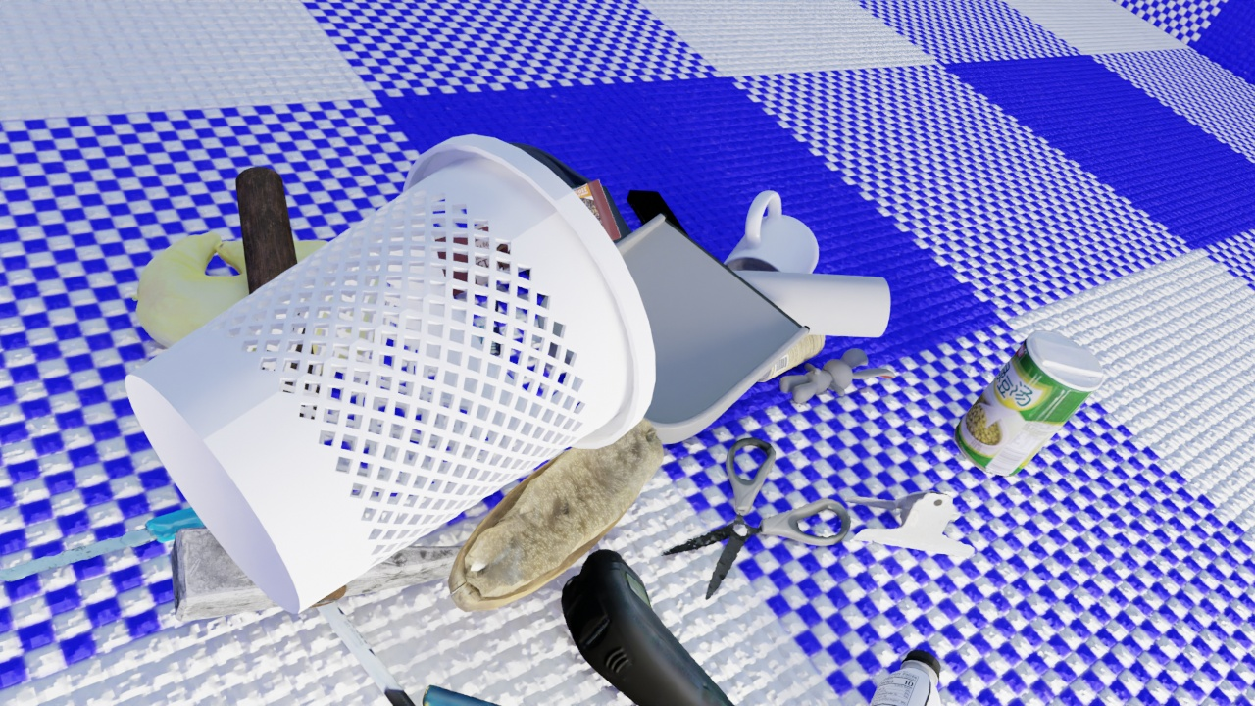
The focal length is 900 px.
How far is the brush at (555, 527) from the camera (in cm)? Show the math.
Opposite edges: (455, 603), (655, 429)
Actual span parallel to the image plane ≈ 16.3 cm
Apparent span = √((655 - 455)² + (603 - 429)²) = 265 px
Distance = focal length × actual span / apparent span = 900 × 16.3 / 265 = 55.4 cm
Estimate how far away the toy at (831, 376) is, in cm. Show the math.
Opposite edges: (792, 400), (890, 367)
Actual span parallel to the image plane ≈ 9.2 cm
Apparent span = √((890 - 792)² + (400 - 367)²) = 103 px
Distance = focal length × actual span / apparent span = 900 × 9.2 / 103 = 80.4 cm
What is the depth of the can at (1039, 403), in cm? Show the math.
Opposite edges: (1079, 345), (976, 465)
Actual span parallel to the image plane ≈ 13.5 cm
Apparent span = √((1079 - 976)² + (465 - 345)²) = 158 px
Distance = focal length × actual span / apparent span = 900 × 13.5 / 158 = 76.9 cm
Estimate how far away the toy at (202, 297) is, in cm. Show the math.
Opposite edges: (163, 346), (325, 241)
Actual span parallel to the image plane ≈ 13.6 cm
Apparent span = √((325 - 163)² + (346 - 241)²) = 193 px
Distance = focal length × actual span / apparent span = 900 × 13.6 / 193 = 63.4 cm
